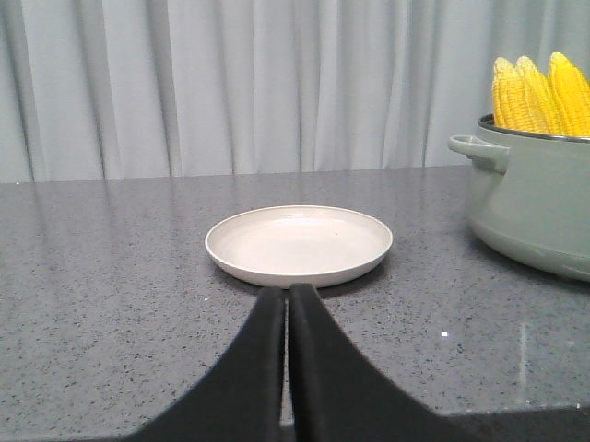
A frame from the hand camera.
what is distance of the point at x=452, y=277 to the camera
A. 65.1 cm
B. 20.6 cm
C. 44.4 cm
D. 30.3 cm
C.
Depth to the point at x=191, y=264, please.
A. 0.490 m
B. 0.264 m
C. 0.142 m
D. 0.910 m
A.
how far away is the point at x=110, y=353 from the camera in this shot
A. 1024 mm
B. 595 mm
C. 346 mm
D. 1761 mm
C.
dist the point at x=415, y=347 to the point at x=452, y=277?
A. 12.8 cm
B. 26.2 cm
A.
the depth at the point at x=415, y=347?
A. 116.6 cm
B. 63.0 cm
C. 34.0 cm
C.
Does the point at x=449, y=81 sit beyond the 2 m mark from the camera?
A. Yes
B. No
B.
